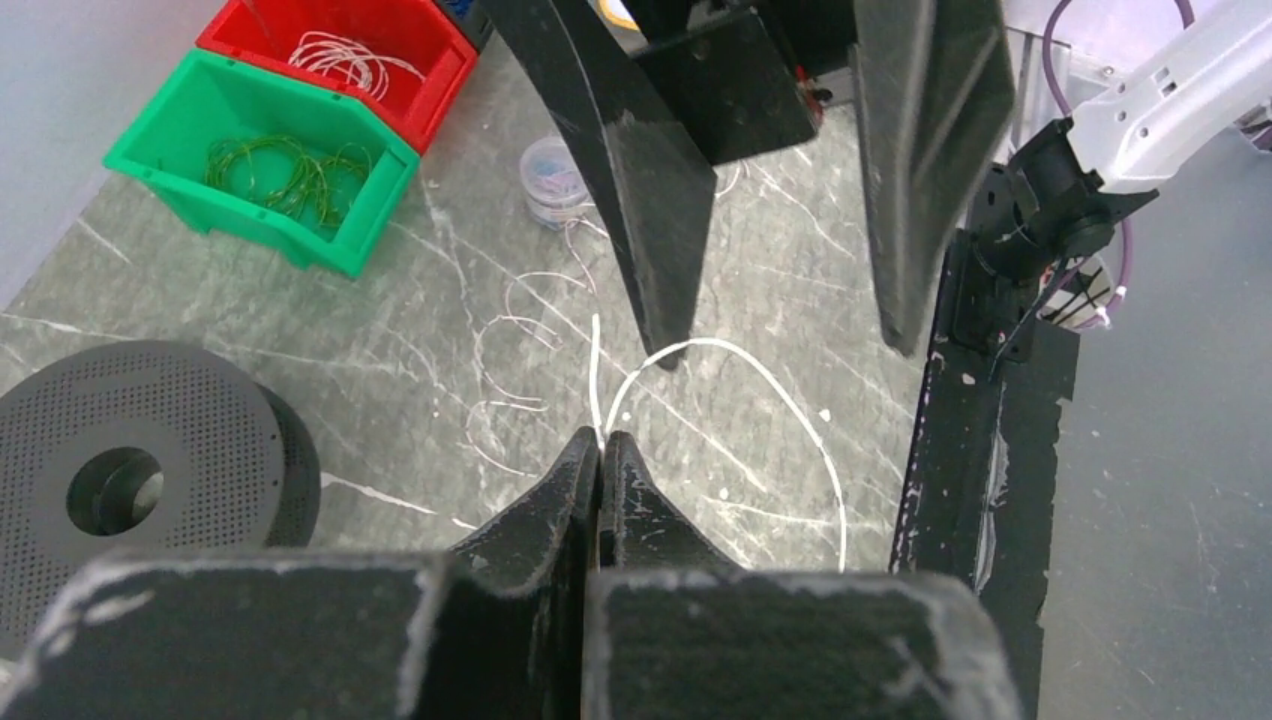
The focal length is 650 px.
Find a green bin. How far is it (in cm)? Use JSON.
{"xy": [222, 101], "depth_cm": 53.1}
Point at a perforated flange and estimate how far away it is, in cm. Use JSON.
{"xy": [134, 408], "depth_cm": 41.2}
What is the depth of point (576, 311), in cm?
53.5
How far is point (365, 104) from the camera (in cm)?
50.1
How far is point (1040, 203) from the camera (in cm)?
47.5
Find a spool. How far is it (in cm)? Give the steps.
Location: (558, 198)
Edge pixels: (532, 145), (568, 220)
Apparent size = √((568 - 532)² + (220 - 145)²) = 83 px
Real size ≈ 6.7 cm
Distance = focal length × real size / apparent size = 650 × 6.7 / 83 = 52.5 cm
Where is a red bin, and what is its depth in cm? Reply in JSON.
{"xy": [404, 29], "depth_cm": 57.3}
